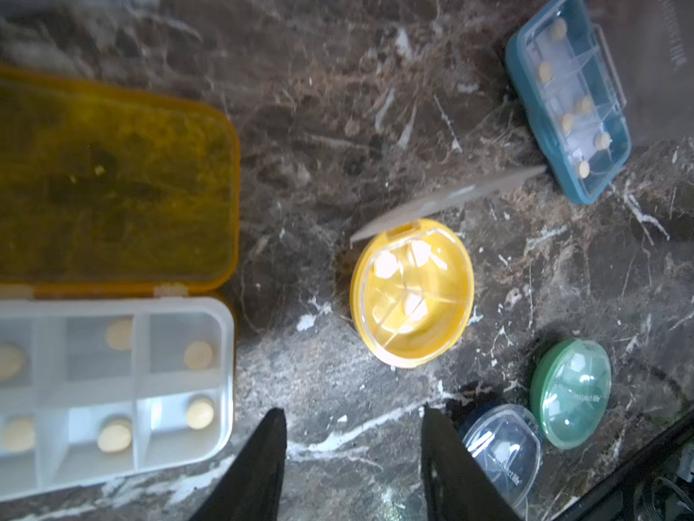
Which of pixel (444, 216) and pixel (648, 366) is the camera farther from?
Pixel (648, 366).
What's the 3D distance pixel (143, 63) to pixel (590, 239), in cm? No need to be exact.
30 cm.
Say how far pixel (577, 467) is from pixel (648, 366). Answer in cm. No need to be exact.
12 cm.
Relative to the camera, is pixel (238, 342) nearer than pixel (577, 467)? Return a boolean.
True
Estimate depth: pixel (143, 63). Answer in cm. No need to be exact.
12 cm.
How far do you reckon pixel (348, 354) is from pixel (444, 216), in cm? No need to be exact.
9 cm.
